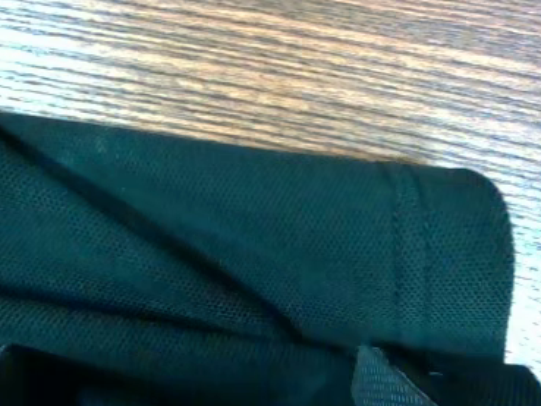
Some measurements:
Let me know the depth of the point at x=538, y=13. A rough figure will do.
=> ~11 centimeters.
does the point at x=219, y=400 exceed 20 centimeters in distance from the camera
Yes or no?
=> No.
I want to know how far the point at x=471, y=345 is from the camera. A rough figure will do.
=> ~10 centimeters.
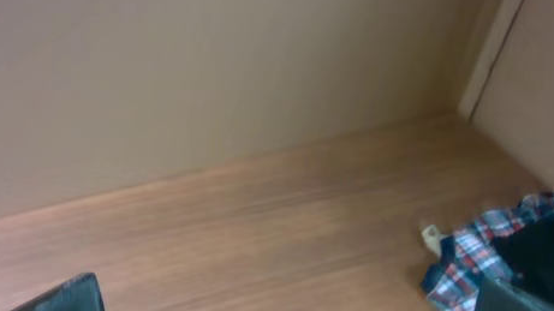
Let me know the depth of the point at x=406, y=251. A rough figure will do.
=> ~50 centimeters.
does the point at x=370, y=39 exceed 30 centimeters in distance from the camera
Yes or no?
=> Yes.
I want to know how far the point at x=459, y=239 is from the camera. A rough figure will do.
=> ~46 centimeters.
